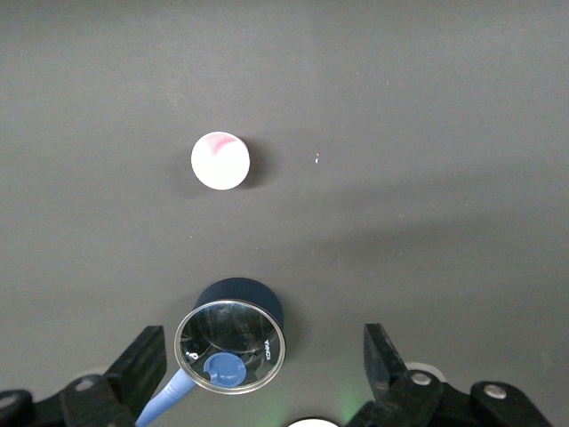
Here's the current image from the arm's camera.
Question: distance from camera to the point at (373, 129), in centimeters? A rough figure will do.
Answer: approx. 52 centimeters

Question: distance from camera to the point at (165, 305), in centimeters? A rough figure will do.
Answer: approx. 60 centimeters

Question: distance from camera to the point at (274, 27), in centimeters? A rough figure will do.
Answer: approx. 48 centimeters

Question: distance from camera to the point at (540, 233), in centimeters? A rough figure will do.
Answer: approx. 56 centimeters

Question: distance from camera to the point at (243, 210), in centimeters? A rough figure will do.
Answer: approx. 56 centimeters

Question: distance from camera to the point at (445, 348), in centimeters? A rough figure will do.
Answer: approx. 63 centimeters

